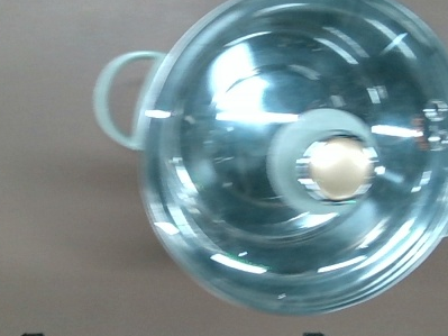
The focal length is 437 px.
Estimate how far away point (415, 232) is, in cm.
33.2
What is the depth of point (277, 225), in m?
0.41
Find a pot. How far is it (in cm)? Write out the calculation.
Location: (210, 240)
Opposite edges: (229, 0), (379, 294)
Size in the image = √((379 − 229)² + (294 − 0)²) = 330 px
True size ≈ 24.5 cm
Depth = focal length × true size ÷ size in the image = 437 × 24.5 ÷ 330 = 32.4 cm
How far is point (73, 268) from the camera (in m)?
0.46
